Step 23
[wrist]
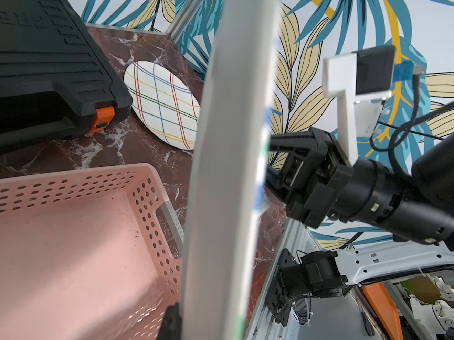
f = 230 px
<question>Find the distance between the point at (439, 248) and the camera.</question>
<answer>18.0 inches</answer>
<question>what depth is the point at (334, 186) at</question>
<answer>8.8 inches</answer>
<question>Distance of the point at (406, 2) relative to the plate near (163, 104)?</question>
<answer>23.2 inches</answer>
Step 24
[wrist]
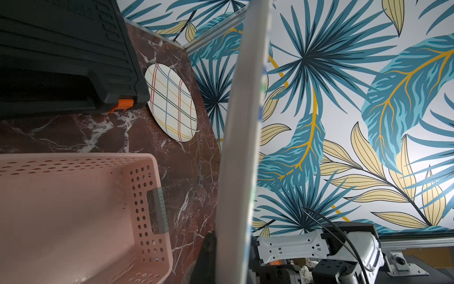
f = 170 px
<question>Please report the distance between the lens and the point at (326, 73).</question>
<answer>27.1 inches</answer>
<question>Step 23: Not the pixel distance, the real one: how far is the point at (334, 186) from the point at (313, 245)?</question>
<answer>27.7 inches</answer>
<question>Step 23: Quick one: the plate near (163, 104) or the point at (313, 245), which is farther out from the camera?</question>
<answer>the point at (313, 245)</answer>
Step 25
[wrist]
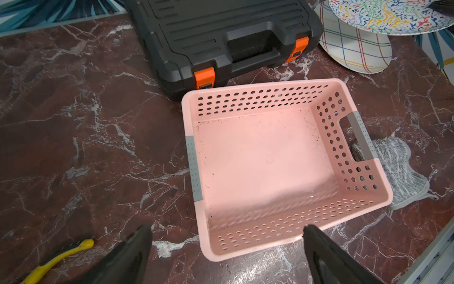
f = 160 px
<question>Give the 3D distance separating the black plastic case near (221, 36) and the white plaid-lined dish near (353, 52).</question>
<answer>16.0 inches</answer>
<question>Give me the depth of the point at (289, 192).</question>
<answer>11.8 inches</answer>
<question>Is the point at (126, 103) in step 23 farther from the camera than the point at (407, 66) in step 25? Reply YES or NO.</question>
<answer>NO</answer>
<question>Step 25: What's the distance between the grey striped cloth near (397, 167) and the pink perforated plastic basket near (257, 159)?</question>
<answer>11.3 inches</answer>
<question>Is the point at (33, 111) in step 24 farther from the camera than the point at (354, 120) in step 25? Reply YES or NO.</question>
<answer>NO</answer>
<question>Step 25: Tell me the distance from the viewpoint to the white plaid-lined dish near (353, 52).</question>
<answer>17.6 inches</answer>
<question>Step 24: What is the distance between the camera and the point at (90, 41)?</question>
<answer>11.2 inches</answer>
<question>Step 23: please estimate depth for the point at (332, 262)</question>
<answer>20.8 inches</answer>
